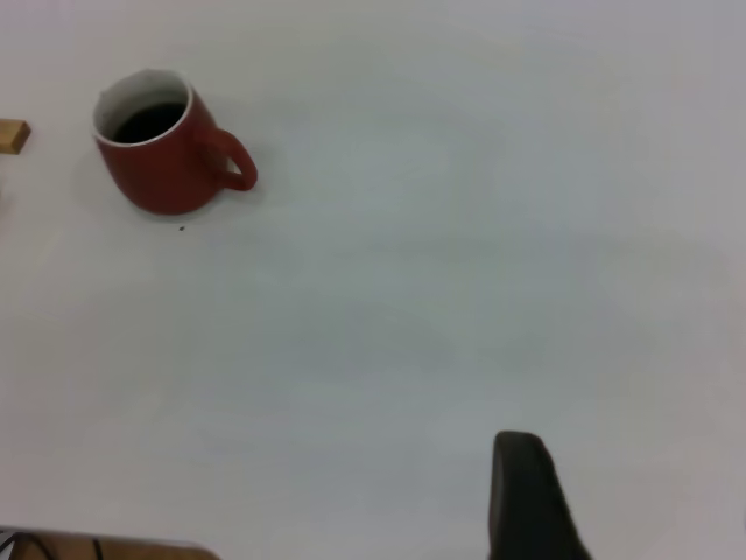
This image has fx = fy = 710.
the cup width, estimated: 3.6 in.
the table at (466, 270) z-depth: 21.5 in.
